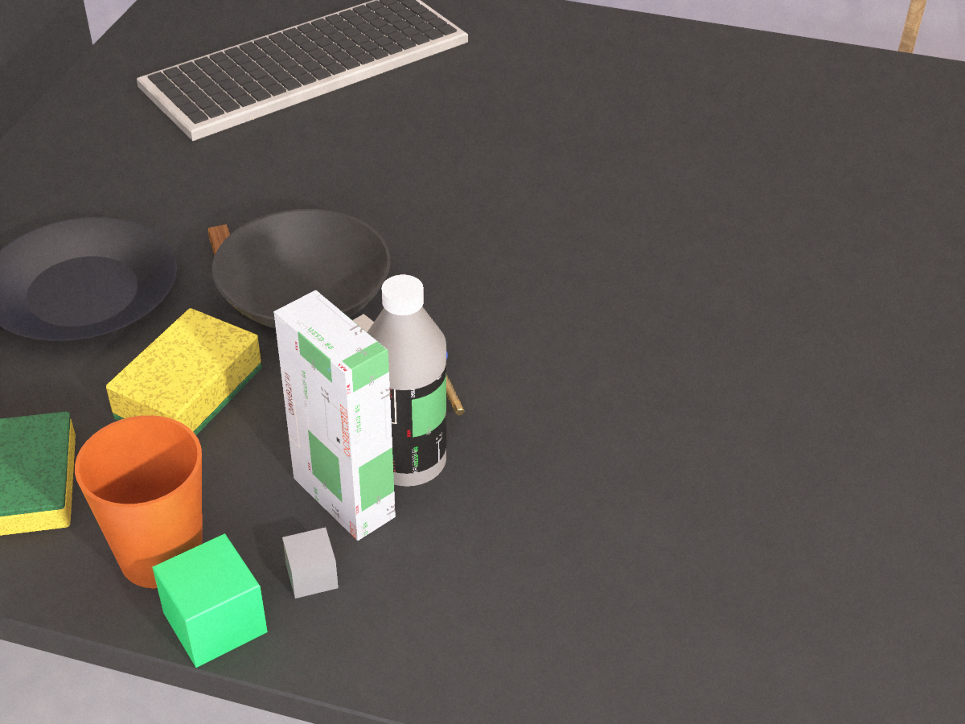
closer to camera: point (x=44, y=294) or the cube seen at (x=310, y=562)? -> the cube seen at (x=310, y=562)
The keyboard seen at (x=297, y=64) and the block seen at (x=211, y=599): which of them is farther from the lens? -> the keyboard
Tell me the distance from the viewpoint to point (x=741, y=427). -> around 1.120 m
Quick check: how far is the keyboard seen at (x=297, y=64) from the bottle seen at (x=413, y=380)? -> around 0.635 m
